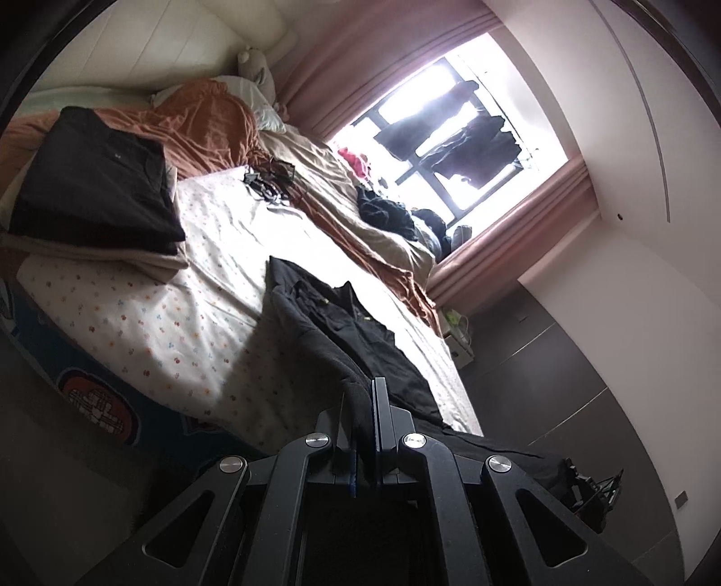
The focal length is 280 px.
The spot at pixel <297, 84> lies at roughly 1.25 meters from the camera.
The direct distance between the spot at pixel <412, 316> and the spot at pixel <472, 244> works out to 1.10 meters.
The image puts the spot at pixel <472, 244> at a depth of 1.95 meters.
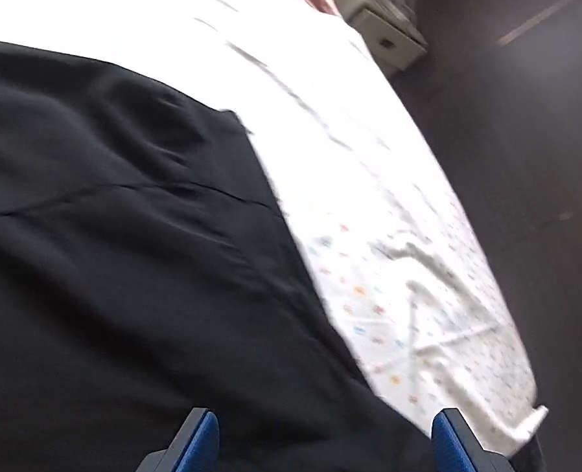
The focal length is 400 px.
The spot at pixel <249, 35> lies at roughly 0.49 meters from the camera.
The direct distance between the spot at pixel <349, 166> and the spot at pixel <449, 149> works out to 1.17 meters.
The image puts the spot at pixel <514, 87> at a depth of 1.25 meters.
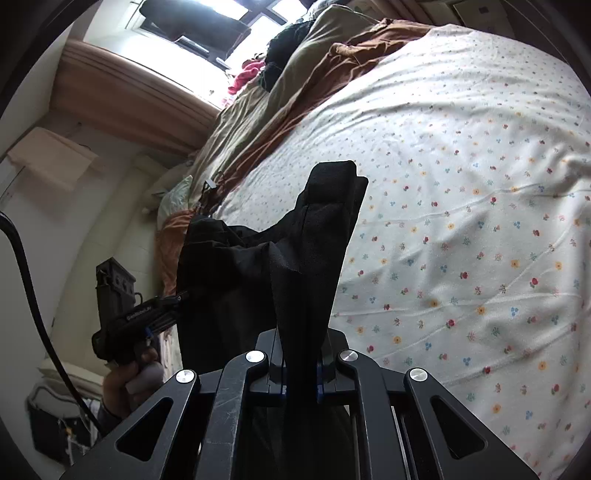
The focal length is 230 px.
The spot at pixel <390, 104> lies at roughly 0.32 meters from the camera.
The direct distance between the spot at pixel <215, 392> and the spot at pixel <136, 95> works out to 1.86 meters.
The image puts the spot at pixel <148, 96> at a depth of 1.03 meters.
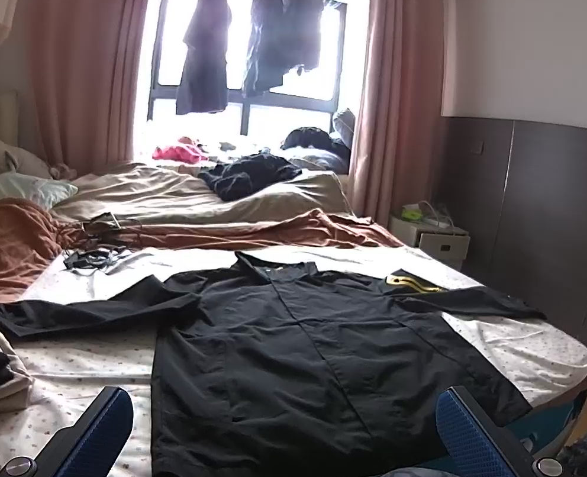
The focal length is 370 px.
The spot at pixel <297, 319> lies at roughly 0.69 meters from the camera.
The direct distance between the spot at pixel <405, 7> and the spot at pixel <311, 23> works out to 0.62 meters.
The image puts the spot at pixel <311, 23> at a depth of 2.12 meters.
